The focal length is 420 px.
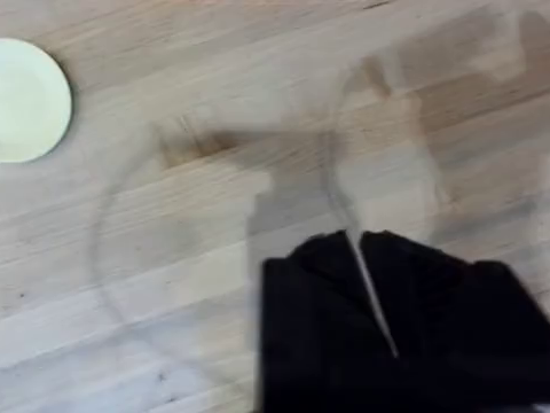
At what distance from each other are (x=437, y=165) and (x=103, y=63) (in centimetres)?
34.6

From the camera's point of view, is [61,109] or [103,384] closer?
[61,109]

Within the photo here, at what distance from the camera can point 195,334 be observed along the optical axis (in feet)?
1.390

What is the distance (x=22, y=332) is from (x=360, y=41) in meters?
0.444

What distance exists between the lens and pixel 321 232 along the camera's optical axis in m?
0.428

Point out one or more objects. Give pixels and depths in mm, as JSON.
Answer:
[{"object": "worktop", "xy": [241, 104], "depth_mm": 412}, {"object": "cream-yellow plate", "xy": [8, 99], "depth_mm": 390}]

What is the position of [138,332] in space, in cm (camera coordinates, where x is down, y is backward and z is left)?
(12.8, -41.8, 13.9)

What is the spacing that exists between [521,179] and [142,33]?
0.410 meters

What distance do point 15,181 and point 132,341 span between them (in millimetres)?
195

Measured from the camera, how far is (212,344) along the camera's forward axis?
0.426 metres

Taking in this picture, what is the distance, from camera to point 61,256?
1.334ft

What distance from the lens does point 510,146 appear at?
43.9 centimetres

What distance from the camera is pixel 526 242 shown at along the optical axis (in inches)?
17.63

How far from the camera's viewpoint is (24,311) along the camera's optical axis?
407mm

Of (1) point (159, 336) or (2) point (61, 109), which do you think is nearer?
(2) point (61, 109)

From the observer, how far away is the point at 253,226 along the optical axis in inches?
16.59

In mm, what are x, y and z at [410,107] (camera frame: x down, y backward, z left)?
(-100, -427, -137)
